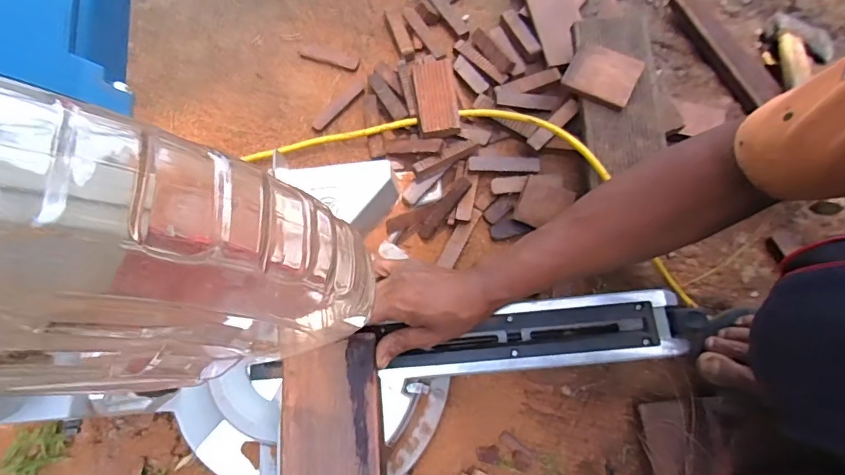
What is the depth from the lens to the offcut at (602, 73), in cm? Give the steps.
Edges: (570, 61), (633, 90)
Physical span parallel to the image plane ≈ 8.3 cm
Apparent span = √((633 − 570)² + (90 − 61)²) = 69 px
Focal length ≈ 470 px
Distance = focal length × physical span / apparent span = 470 × 8.3 / 69 = 56.5 cm
